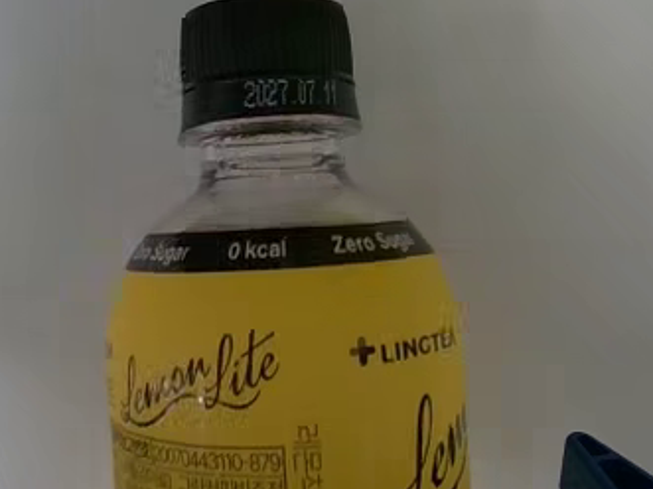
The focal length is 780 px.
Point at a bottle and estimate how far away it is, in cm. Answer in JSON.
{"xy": [289, 411], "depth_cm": 11.0}
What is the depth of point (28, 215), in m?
0.18
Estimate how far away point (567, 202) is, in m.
0.17
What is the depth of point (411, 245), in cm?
12.5
